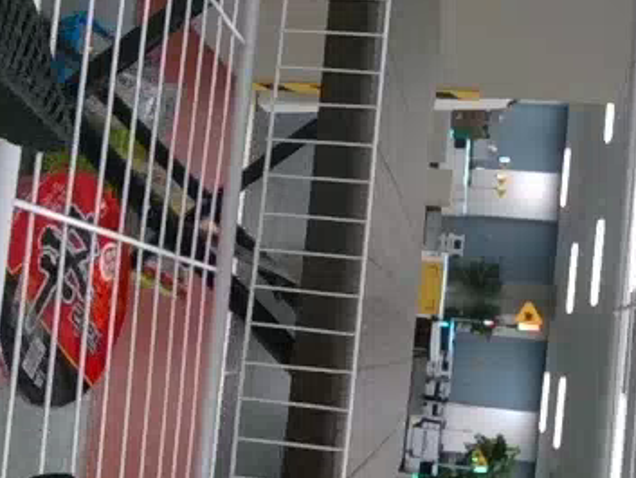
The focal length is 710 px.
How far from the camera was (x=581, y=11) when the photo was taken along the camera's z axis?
5.545 ft

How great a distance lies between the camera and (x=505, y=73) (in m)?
2.094

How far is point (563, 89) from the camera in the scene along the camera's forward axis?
7.026ft

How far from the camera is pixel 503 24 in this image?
1.798 m

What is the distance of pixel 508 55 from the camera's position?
1.967 m
